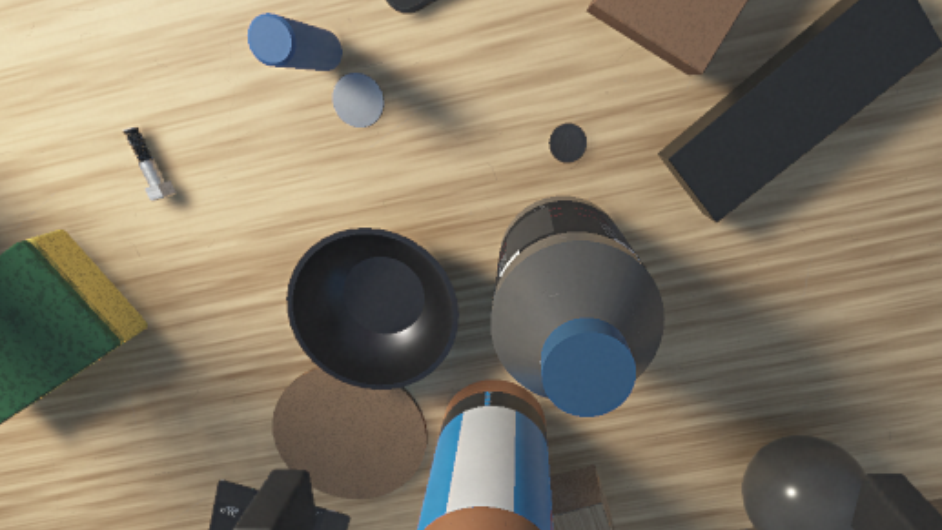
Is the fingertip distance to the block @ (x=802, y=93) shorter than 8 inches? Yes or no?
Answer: No.
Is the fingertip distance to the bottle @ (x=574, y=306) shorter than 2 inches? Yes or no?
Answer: No.
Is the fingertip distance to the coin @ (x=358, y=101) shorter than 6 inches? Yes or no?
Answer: No.
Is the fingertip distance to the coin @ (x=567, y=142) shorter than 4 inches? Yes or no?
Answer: No.
